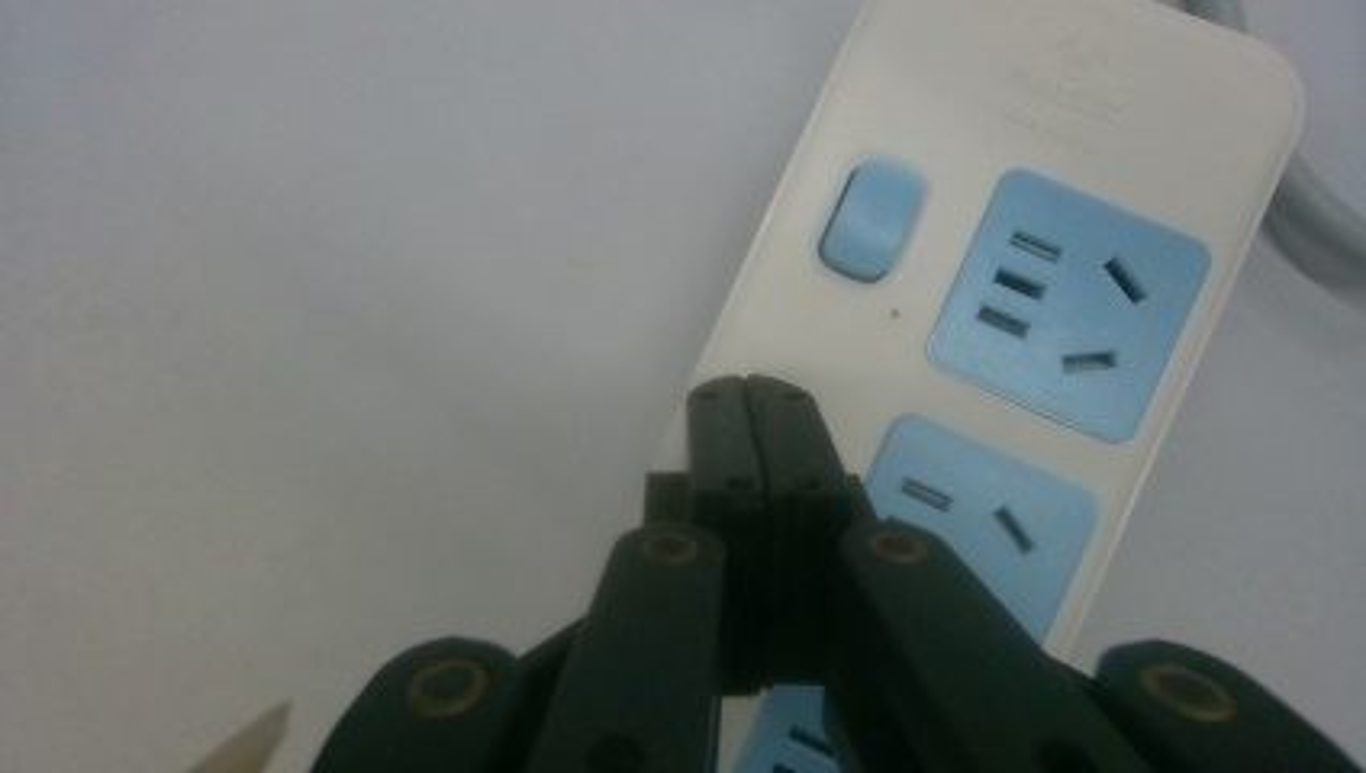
1. How far does the blue rocker switch extend at its longest?
approximately 1.9 centimetres
2. Could you tell me the width of the blue rocker switch?
approximately 1.2 centimetres
3. How far does the blue rocker switch lie from the point of view of this shot?
approximately 11.0 centimetres
4. At what distance from the camera does the strip appear?
approximately 10.8 centimetres
